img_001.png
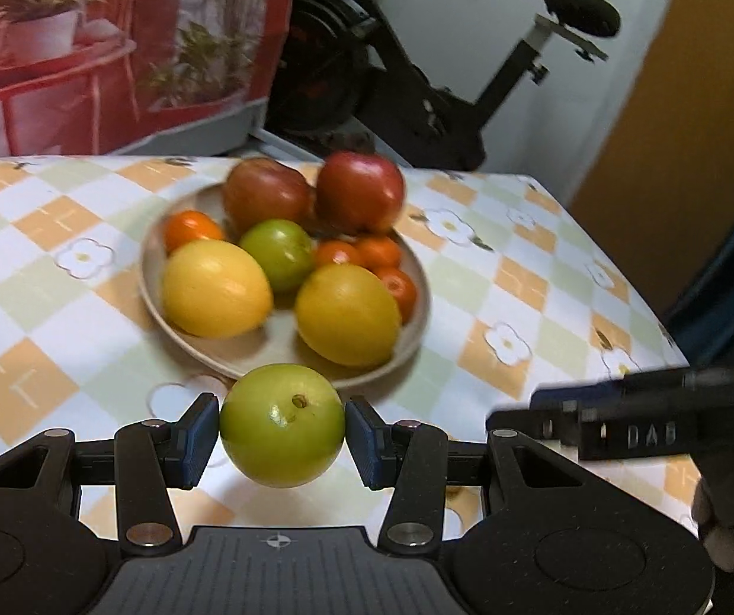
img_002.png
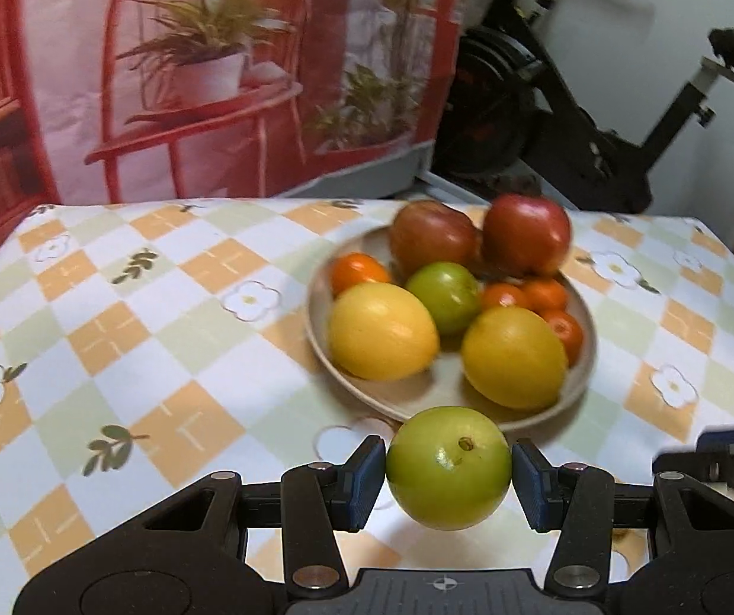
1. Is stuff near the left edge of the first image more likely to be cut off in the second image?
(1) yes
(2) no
(2)
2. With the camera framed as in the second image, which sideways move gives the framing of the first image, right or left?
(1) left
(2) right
(2)
